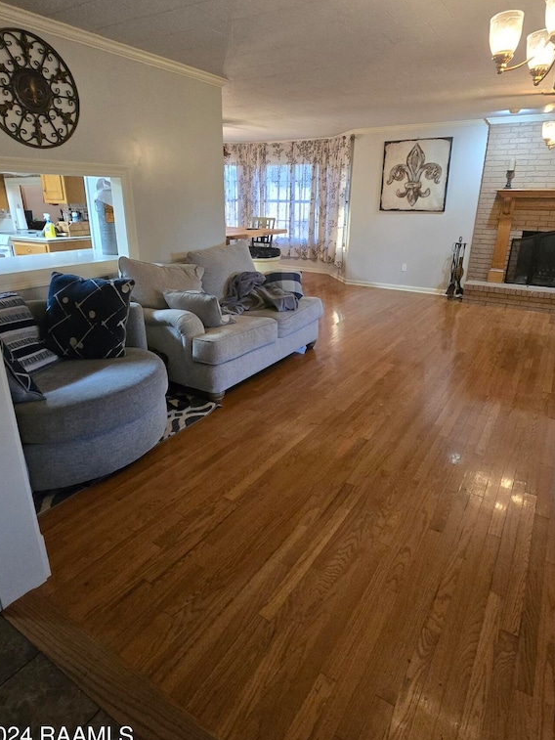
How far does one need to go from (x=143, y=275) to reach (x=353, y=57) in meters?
2.23

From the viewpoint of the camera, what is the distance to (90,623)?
57.5 inches

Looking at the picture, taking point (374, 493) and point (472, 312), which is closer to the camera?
point (374, 493)

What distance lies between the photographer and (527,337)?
459 centimetres

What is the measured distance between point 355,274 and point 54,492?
611 cm

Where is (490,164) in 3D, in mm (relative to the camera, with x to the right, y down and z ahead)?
(2871, -2781, 5772)

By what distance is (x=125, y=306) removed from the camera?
2.55 m

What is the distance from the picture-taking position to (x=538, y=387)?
133 inches

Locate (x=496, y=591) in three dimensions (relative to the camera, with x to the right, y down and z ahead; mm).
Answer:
(803, 810, 1615)

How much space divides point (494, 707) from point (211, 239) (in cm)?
397

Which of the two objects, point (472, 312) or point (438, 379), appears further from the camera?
point (472, 312)

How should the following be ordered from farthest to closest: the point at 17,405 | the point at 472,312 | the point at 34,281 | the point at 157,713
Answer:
the point at 472,312 > the point at 34,281 > the point at 17,405 > the point at 157,713

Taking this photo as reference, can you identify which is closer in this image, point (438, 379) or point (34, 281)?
point (34, 281)

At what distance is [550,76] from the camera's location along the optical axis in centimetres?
369

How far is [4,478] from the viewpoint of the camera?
1.42 metres

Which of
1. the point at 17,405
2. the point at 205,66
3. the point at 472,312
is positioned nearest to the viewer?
the point at 17,405

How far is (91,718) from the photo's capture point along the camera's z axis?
121 cm

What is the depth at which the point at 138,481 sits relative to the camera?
219 cm

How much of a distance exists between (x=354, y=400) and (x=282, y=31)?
243 cm

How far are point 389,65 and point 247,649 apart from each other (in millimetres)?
3899

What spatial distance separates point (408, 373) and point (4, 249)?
182 inches

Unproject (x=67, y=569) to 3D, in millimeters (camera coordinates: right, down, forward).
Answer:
(-799, 757, 1666)

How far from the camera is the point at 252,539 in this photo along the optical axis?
1.84 meters
